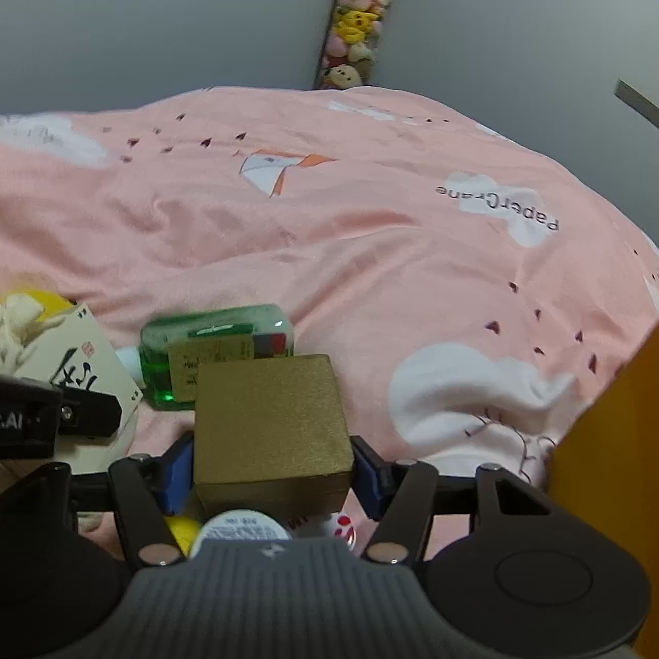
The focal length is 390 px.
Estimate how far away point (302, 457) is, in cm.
11.8
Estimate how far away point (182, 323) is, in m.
0.204
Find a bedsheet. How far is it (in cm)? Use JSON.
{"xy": [472, 291], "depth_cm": 24.5}
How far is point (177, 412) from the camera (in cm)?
20.0
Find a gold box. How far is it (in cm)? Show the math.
Pixel: (273, 450)
Edge pixels: (194, 445), (347, 433)
Size in the image = sqrt((347 - 194)^2 + (445 - 433)^2) = 153 px
Actual size ≈ 5.0 cm
Depth = focal length * actual size / size in the image = 390 * 5.0 / 153 = 12.7 cm
